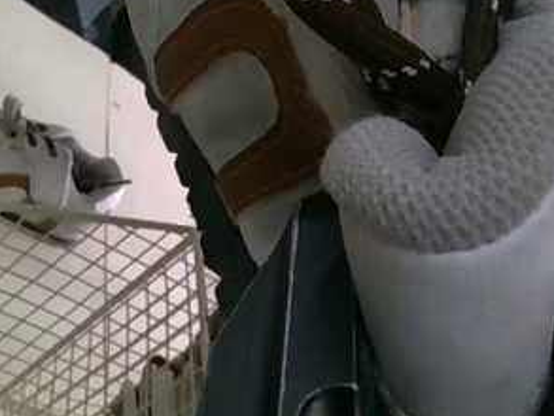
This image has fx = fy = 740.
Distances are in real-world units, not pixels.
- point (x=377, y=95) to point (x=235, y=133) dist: 3.8 cm
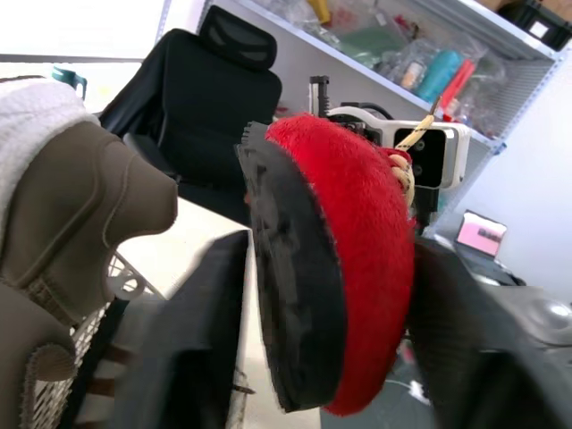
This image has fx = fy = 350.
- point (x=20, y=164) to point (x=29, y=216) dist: 2.5 cm
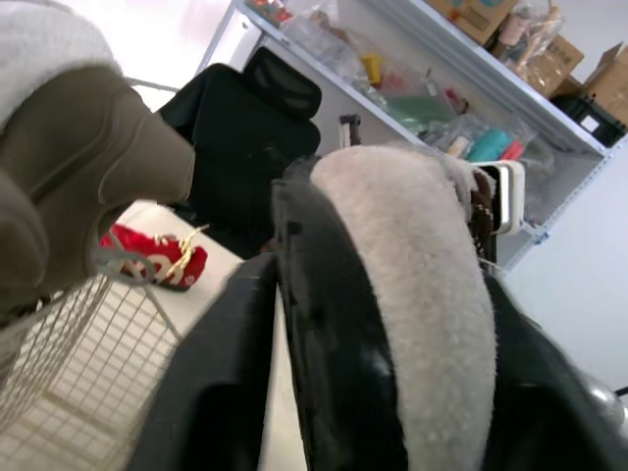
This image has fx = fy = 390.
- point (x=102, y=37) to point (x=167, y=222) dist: 54.2 cm
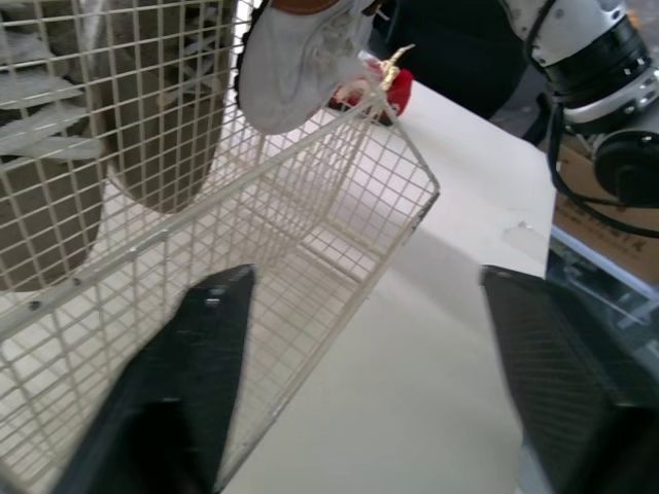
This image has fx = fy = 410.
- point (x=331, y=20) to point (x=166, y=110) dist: 10.0 cm
